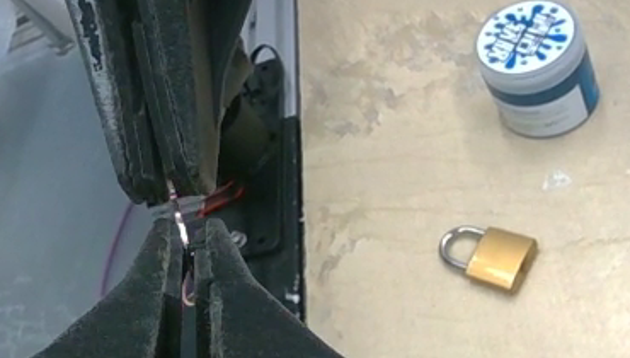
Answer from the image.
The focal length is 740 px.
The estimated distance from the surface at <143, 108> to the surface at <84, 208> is 22.8 inches.
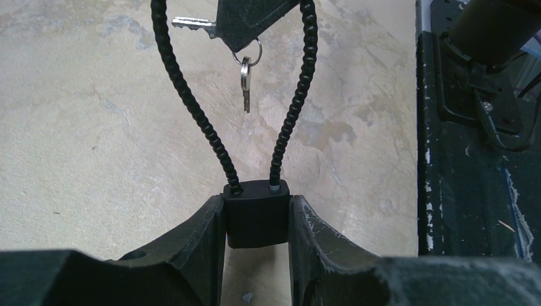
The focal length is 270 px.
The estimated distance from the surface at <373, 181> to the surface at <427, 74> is 5.5 inches.
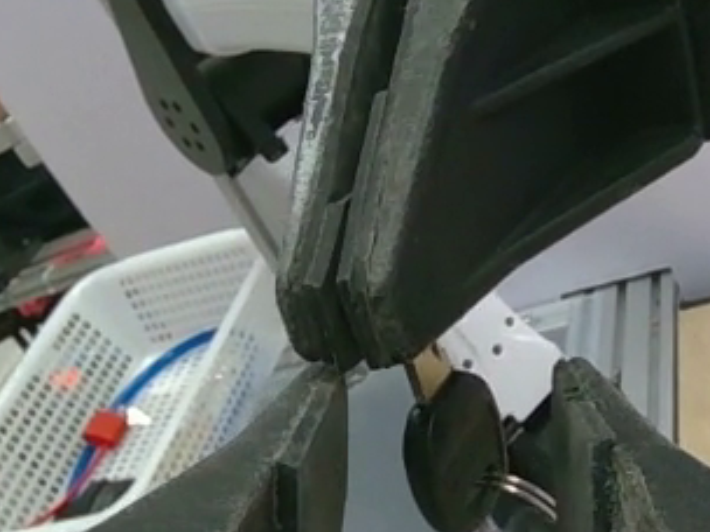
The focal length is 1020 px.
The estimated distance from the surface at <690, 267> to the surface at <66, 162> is 26.2 inches.
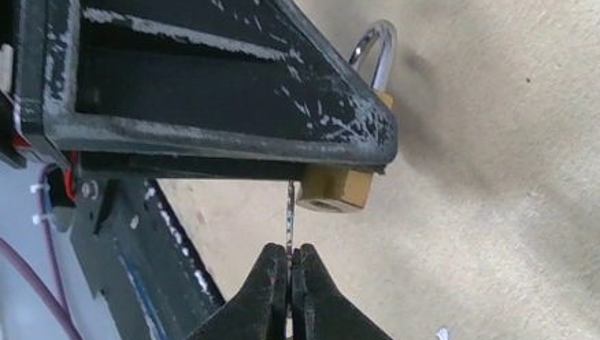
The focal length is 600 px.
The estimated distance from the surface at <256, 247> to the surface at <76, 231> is 9.3 inches.
